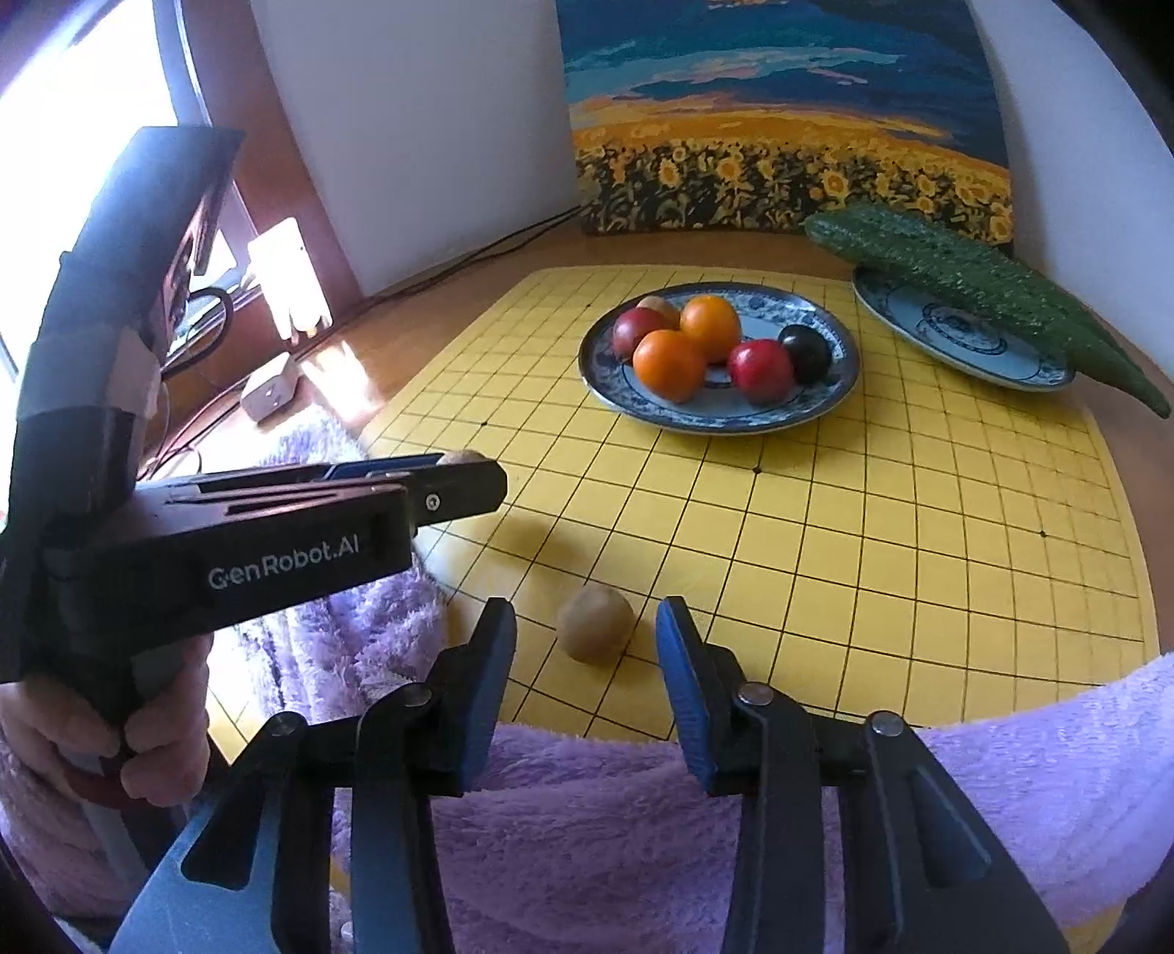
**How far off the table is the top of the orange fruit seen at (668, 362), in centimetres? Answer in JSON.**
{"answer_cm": 4}

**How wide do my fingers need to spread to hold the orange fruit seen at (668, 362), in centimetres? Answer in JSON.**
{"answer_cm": 3}

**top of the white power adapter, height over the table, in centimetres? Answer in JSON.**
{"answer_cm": 3}

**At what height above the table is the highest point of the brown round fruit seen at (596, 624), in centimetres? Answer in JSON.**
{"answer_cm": 2}

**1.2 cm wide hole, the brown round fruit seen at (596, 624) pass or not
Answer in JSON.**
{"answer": false}

